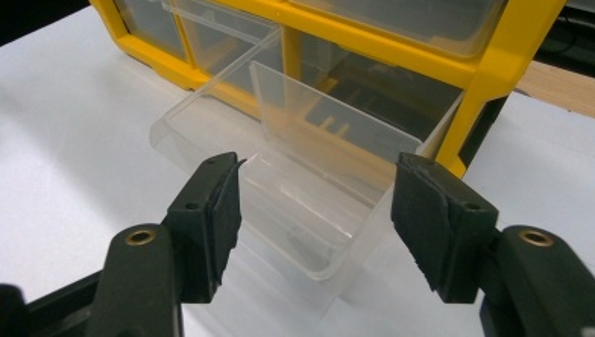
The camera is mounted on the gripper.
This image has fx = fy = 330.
> What's the distance from my viewpoint to the drawer located at <296, 176>, in inches? Tell me briefly.
It's roughly 10.6 inches from the lens.
> Does the camera see the point at <226, 15> at a greater distance than the point at <59, 120>?
no
> how far is the point at <226, 49> from the drawer located at <296, 176> in real life
Measure in inches. Tell me briefly.
approx 4.6 inches
> How far does the point at <111, 18> lie from the point of view of this shot, in inches? Tell me briefly.
Its depth is about 13.9 inches.
> What depth does the camera see the point at <226, 49> at, in inches? Tell me briefly.
About 10.4 inches.
> Is the point at <251, 327> more in the foreground than the point at <528, 40>?
no
> What's the spatial distance between the point at <226, 15> and the point at <528, 40>, in inches? Tell me briefly.
About 7.2 inches, straight-line.
